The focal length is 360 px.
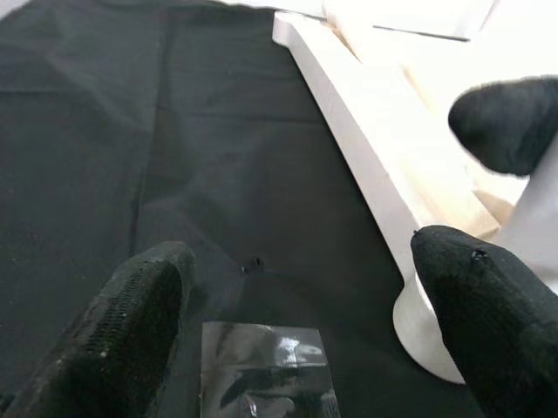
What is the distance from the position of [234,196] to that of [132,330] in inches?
6.72

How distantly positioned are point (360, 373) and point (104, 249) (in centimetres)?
14.0

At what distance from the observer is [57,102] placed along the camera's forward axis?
11.06 inches

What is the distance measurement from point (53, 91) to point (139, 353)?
304 millimetres

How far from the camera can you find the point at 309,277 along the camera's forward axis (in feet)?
0.635

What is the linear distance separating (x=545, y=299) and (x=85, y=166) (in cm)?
24.5

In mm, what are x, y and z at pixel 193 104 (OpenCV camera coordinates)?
(-80, -94, 319)

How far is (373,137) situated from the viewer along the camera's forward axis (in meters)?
0.267

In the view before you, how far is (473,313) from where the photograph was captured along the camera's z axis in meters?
0.071

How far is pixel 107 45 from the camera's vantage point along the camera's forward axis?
38.6 cm

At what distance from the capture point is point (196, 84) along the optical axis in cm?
35.1

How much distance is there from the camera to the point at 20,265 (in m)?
0.169

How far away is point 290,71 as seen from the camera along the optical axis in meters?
0.417

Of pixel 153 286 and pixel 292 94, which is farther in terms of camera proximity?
pixel 292 94

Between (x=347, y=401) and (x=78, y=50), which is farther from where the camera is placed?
(x=78, y=50)

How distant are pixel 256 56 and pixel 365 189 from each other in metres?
0.271

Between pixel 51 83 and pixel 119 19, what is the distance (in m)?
0.209

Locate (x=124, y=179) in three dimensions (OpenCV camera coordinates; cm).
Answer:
(-10.1, -1.8, 22.7)

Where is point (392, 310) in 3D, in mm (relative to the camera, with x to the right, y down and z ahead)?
(57, 53, 186)

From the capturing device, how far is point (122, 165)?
23.8 cm

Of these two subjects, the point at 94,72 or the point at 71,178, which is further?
the point at 94,72

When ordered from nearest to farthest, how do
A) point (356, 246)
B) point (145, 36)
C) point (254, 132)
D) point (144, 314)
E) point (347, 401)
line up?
point (144, 314) → point (347, 401) → point (356, 246) → point (254, 132) → point (145, 36)

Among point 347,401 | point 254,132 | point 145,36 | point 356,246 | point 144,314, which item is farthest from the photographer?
point 145,36
